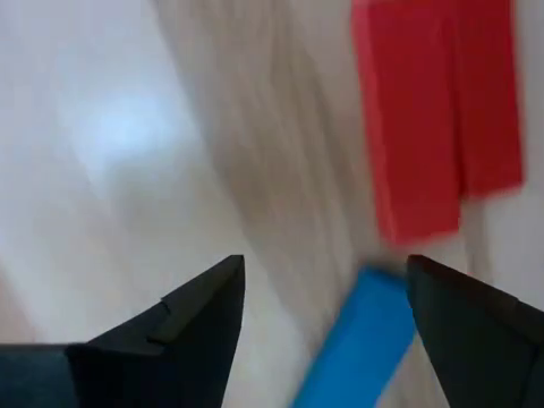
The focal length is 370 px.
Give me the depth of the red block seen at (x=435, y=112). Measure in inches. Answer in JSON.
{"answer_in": 4.9}

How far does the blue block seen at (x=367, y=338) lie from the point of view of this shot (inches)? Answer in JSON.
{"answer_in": 6.0}

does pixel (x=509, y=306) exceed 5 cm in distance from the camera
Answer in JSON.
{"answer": true}

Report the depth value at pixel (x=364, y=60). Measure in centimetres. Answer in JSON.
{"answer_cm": 12.2}

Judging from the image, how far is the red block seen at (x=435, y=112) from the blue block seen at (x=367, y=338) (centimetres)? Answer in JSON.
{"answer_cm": 9.4}

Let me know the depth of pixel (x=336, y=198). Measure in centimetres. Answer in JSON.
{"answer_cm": 14.5}

